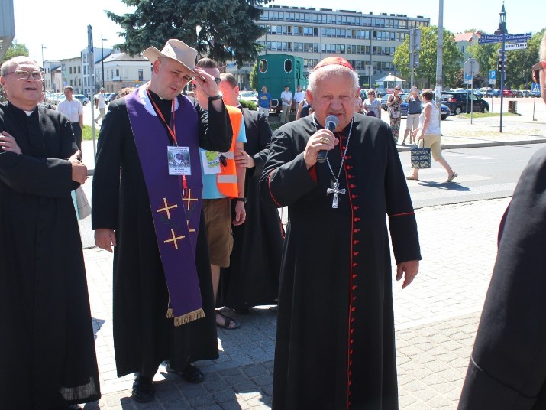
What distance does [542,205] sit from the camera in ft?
5.14

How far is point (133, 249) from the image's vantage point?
149 inches

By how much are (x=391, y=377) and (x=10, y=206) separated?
2.34m

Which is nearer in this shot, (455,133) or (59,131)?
(59,131)

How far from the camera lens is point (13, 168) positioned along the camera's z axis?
335cm

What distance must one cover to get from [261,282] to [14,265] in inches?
87.9

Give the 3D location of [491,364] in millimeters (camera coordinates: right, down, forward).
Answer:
(611, 445, 1665)

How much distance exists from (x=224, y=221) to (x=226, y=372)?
44.8 inches

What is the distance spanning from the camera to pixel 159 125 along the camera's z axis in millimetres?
3816

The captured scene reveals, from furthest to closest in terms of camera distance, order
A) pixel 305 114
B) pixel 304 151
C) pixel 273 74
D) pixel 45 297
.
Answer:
1. pixel 273 74
2. pixel 305 114
3. pixel 45 297
4. pixel 304 151

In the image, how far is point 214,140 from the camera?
13.0 feet

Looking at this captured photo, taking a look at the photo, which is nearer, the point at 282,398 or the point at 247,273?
the point at 282,398

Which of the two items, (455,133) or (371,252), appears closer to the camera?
(371,252)

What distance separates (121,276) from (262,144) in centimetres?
185

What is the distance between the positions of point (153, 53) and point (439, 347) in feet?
9.86

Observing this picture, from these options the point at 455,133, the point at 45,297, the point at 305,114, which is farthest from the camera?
the point at 455,133

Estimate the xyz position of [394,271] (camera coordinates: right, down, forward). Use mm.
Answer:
(1297, 714, 6365)

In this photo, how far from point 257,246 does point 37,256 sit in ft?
6.86

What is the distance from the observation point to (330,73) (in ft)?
9.86

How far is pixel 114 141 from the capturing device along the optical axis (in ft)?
12.2

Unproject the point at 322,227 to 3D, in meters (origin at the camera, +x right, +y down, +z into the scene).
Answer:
(0.25, 0.11, 3.03)

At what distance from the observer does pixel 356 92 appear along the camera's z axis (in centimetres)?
310

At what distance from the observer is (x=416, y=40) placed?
2184 cm
